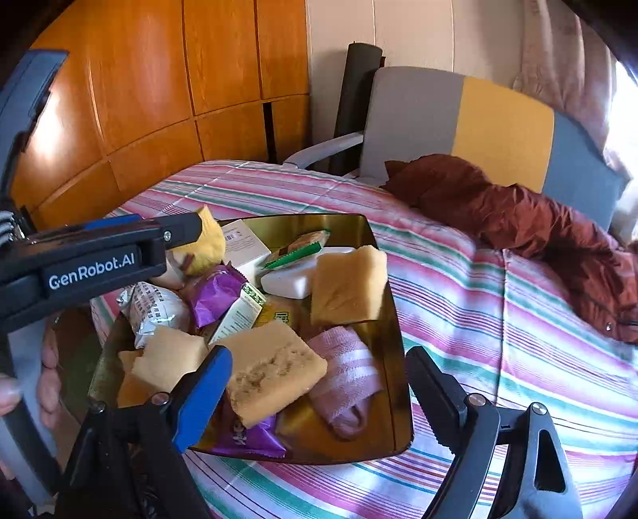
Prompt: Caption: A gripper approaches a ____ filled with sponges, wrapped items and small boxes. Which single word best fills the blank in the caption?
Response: Tray

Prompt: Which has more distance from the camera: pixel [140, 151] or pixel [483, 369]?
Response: pixel [140, 151]

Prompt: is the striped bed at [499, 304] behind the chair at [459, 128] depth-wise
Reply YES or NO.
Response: NO

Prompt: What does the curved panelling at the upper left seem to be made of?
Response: Polished wood

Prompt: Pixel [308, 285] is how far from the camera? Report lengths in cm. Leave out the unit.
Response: 21.9

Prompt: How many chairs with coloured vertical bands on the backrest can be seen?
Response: Just one

